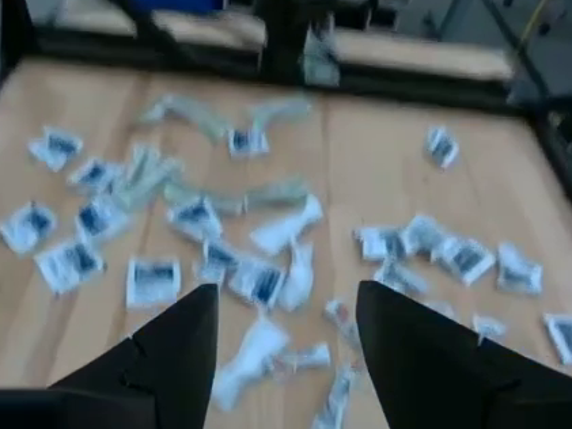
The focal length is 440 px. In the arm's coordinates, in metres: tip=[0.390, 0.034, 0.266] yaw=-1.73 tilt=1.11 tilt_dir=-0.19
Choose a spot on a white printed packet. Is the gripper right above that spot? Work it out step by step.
White printed packet: pixel (26, 228)
Where the gripper would land: below the picture
Gap right in the picture: about -0.210 m
Gap up in the picture: about 0.230 m
Picture right, in the arm's axes = (cos(yaw), sin(yaw)) = (cos(-1.73), sin(-1.73)) = (-0.159, -0.987)
Picture up, in the arm's axes = (-sin(yaw), cos(yaw)) = (0.987, -0.159)
Move = gap right * picture right + gap up * picture up = -0.210 * (-0.159, -0.987) + 0.230 * (0.987, -0.159) = (0.260, 0.171) m
New position = tip + move = (0.390, 0.034) + (0.260, 0.171) = (0.650, 0.205) m
Distance to move = sqrt(0.260^2 + 0.171^2) = 0.311 m
Lined up (within 0.02 m)? 0.311 >= 0.02, so no
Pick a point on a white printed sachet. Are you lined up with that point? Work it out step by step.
White printed sachet: pixel (152, 273)
Where the gripper would land: below the picture
Gap right in the picture: about -0.079 m
Gap up in the picture: about 0.186 m
Picture right, in the arm's axes = (cos(yaw), sin(yaw)) = (cos(-1.73), sin(-1.73)) = (-0.159, -0.987)
Picture up, in the arm's axes = (-sin(yaw), cos(yaw)) = (0.987, -0.159)
Move = gap right * picture right + gap up * picture up = -0.079 * (-0.159, -0.987) + 0.186 * (0.987, -0.159) = (0.196, 0.048) m
New position = tip + move = (0.390, 0.034) + (0.196, 0.048) = (0.586, 0.082) m
Distance to move = sqrt(0.196^2 + 0.048^2) = 0.202 m
Lined up (within 0.02 m)? 0.202 >= 0.02, so no
